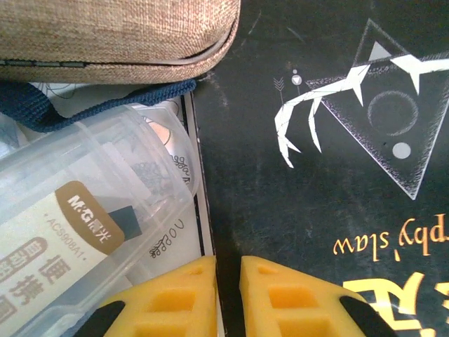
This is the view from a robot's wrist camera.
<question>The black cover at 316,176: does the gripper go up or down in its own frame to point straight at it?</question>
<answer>up</answer>
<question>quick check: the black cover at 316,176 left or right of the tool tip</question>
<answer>right</answer>
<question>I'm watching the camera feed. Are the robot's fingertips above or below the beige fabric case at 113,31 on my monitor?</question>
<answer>below</answer>
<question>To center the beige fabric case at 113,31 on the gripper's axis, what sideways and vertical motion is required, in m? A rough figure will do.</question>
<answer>0.03 m to the left and 0.07 m up</answer>
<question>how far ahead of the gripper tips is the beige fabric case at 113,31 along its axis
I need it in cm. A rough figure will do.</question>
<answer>1 cm</answer>
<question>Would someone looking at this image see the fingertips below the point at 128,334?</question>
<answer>no</answer>
